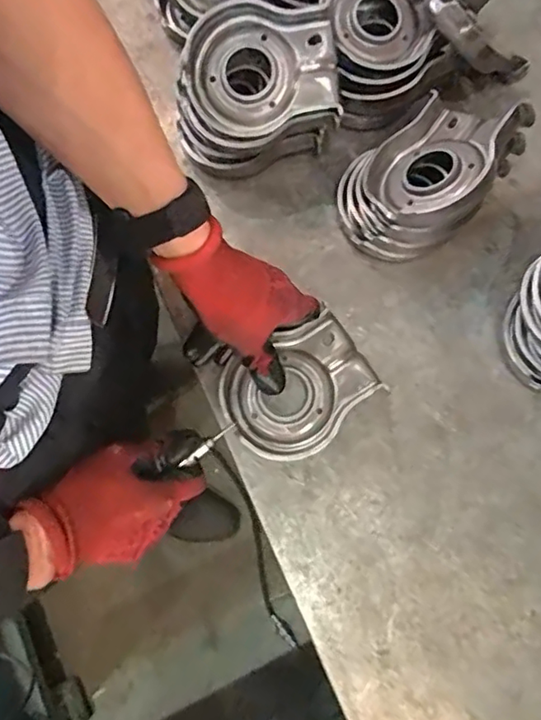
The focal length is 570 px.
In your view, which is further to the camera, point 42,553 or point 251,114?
point 251,114

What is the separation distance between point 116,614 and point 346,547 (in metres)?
0.84

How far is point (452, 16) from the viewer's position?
457 mm

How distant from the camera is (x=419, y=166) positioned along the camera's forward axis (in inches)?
18.74

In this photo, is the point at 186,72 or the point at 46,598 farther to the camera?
the point at 46,598

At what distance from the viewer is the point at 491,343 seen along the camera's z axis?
49.7 centimetres

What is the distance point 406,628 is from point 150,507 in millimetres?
219

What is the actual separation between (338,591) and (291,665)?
754mm

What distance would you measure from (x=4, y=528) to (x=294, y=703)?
849 millimetres

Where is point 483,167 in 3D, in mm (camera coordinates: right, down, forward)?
(162, -147, 428)

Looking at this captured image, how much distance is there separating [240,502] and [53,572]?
0.79 m

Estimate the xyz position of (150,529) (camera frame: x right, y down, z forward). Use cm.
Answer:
(-8.9, 12.5, 42.9)

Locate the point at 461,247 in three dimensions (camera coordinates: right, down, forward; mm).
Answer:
(176, -104, 522)

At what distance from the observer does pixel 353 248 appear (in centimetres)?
51.4

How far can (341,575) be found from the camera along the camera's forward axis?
1.509 ft

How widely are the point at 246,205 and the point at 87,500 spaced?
0.29 meters

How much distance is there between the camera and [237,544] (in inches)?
45.79

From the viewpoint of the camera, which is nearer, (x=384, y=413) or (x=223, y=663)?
(x=384, y=413)

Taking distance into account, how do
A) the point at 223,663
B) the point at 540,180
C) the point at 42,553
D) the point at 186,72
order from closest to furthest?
the point at 42,553 < the point at 186,72 < the point at 540,180 < the point at 223,663

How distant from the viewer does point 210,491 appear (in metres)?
1.19

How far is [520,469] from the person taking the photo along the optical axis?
476 millimetres

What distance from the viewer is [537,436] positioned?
1.580 feet

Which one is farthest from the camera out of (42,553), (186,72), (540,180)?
(540,180)
